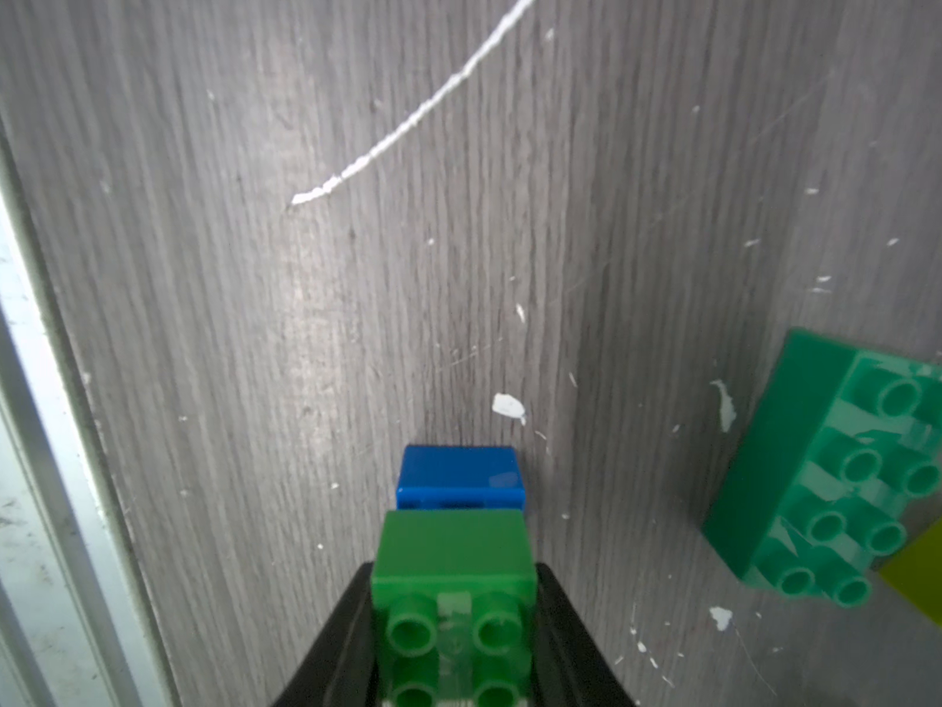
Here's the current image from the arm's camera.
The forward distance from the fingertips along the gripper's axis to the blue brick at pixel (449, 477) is 0.5 inches.
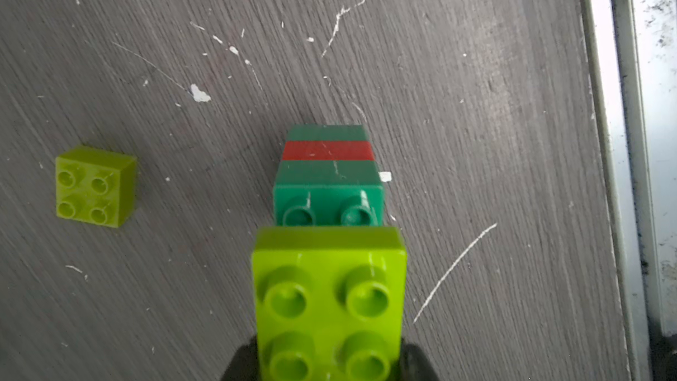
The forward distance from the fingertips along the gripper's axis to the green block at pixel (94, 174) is 4.0 inches.
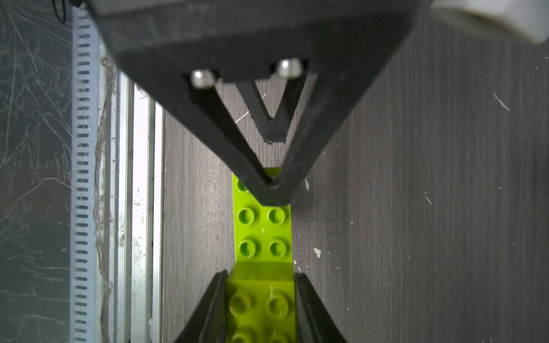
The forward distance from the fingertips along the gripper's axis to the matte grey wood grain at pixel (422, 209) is 4.3 inches.
